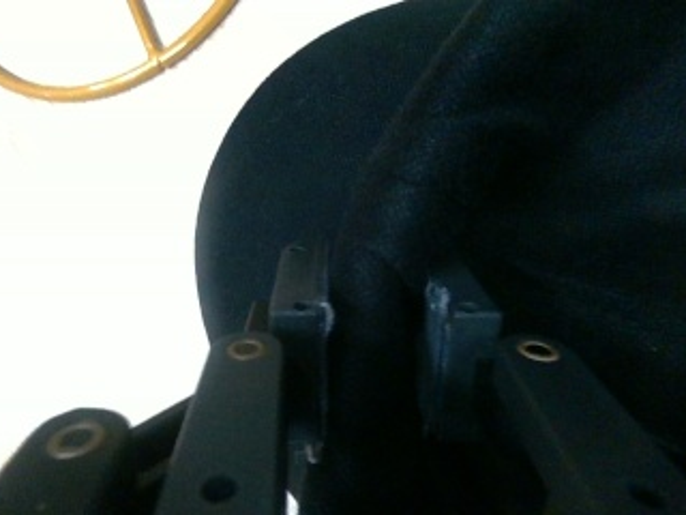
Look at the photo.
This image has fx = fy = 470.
Query: Guess how far the black hat near (x=592, y=162) is from the lens. [mm] Leave out the unit.
Result: 127
Query: What is the depth value of point (x=63, y=46) (mm)? Leave out the unit.
Result: 176
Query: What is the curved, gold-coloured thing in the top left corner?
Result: A curved rod or ring with a bar joined to it
Query: which one is more distant point (x=191, y=54) or point (x=627, y=249)
Result: point (x=191, y=54)
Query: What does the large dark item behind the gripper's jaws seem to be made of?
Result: Dark fabric
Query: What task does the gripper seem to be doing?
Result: It seems to be reaching to grasp a fold of a dark cloth item.
